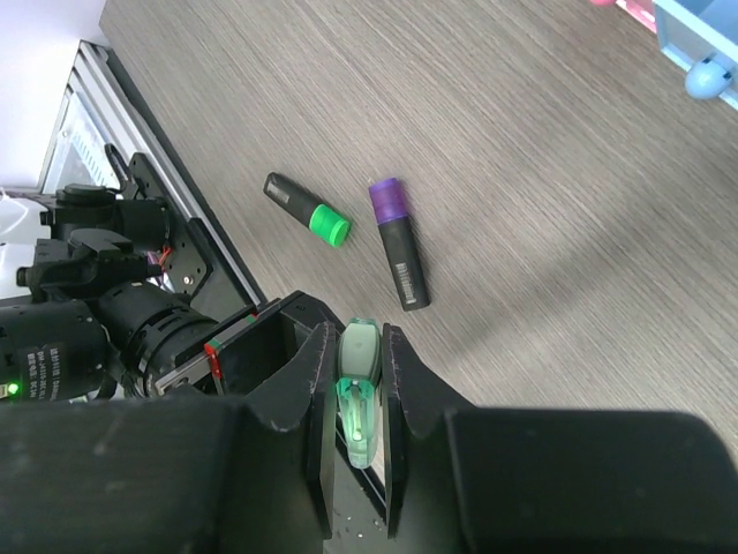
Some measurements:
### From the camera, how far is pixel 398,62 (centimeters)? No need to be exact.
About 35 centimeters.

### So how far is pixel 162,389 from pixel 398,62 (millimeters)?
About 292 millimeters.

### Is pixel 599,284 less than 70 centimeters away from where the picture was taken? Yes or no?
Yes.

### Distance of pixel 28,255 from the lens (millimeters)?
About 296 millimeters.

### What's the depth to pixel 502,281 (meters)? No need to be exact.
About 0.33 meters.

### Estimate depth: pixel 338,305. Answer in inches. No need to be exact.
About 16 inches.

